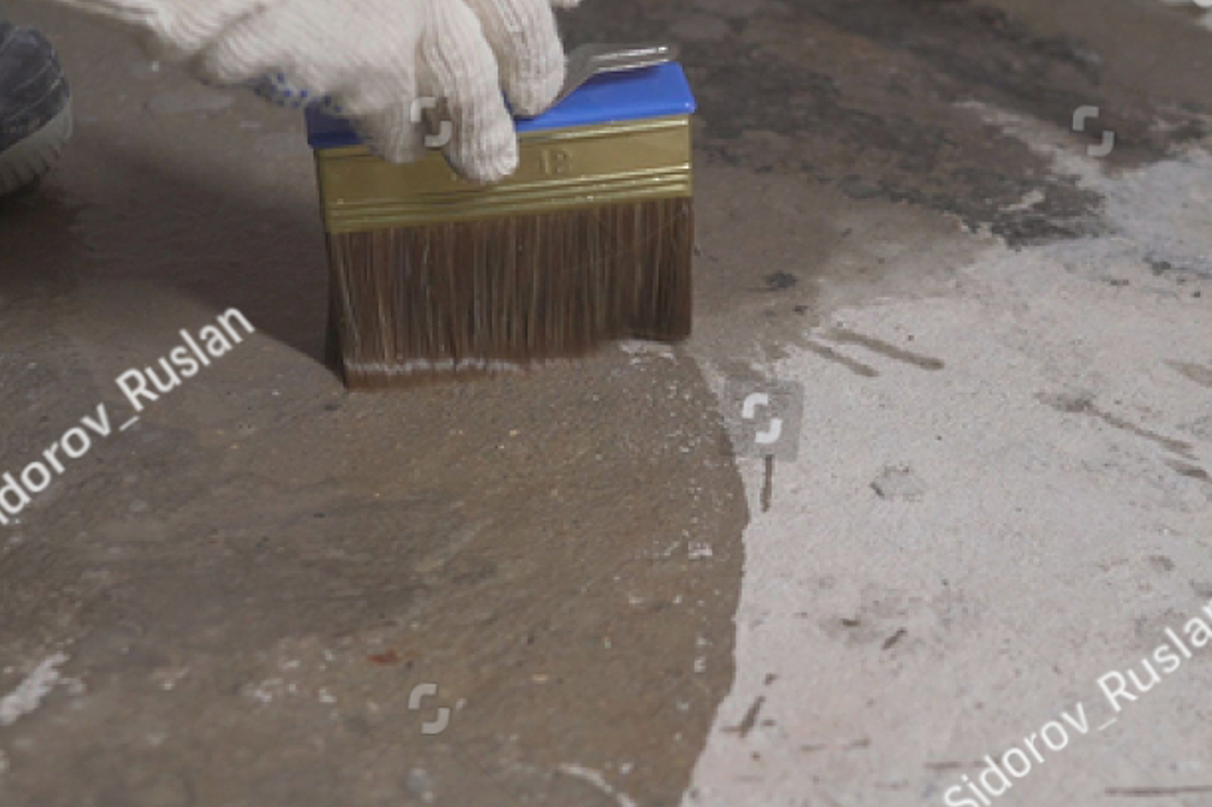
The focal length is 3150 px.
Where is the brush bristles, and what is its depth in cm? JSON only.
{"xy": [508, 288], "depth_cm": 85.3}
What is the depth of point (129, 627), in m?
0.775
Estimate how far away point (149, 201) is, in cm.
97.6
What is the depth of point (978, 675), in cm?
75.9
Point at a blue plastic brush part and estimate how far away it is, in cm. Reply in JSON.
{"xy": [564, 114], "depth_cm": 82.1}
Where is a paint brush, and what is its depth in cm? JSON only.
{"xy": [526, 223], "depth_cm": 83.8}
